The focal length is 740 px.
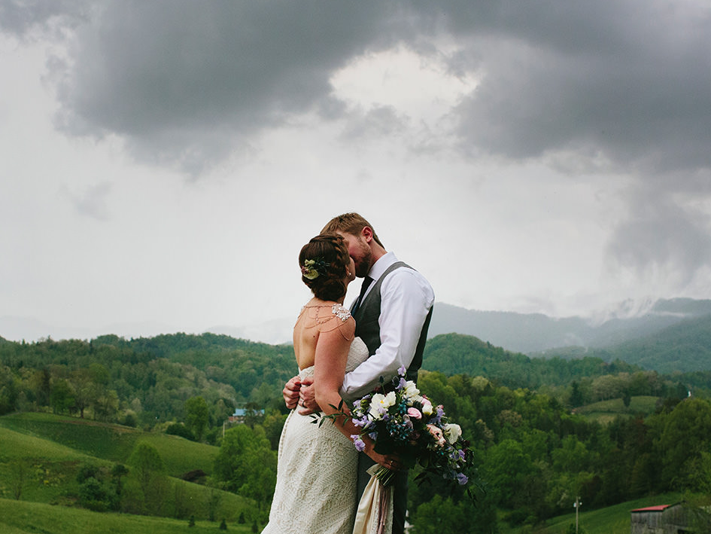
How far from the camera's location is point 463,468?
171 inches

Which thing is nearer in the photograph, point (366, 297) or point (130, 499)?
point (366, 297)

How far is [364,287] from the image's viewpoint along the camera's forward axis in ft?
16.2

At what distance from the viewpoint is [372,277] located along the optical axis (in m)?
4.88

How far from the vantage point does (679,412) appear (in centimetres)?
7728

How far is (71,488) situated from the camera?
258 feet

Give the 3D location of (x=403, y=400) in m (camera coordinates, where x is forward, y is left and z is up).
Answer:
(4.20, -0.28, -0.77)

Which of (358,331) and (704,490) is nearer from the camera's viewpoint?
(358,331)

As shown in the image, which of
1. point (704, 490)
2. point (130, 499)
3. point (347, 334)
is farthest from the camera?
point (130, 499)

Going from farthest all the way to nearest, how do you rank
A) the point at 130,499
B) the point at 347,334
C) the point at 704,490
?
the point at 130,499 → the point at 704,490 → the point at 347,334

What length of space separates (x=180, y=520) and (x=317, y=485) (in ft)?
241

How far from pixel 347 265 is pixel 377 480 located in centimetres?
135

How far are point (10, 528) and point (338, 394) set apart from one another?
5823 cm

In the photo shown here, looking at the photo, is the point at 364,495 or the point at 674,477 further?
the point at 674,477

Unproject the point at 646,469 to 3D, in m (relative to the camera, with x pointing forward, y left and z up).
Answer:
(76.27, -30.54, -21.27)

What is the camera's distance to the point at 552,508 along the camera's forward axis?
7746 centimetres

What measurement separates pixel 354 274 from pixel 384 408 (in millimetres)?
1014

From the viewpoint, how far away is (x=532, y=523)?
7603cm

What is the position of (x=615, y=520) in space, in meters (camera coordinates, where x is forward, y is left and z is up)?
(71.83, -25.76, -25.19)

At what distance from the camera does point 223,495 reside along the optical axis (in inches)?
3038

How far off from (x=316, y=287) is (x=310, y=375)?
55 cm

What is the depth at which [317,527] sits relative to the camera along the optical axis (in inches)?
183

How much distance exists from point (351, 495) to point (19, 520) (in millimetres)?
60301
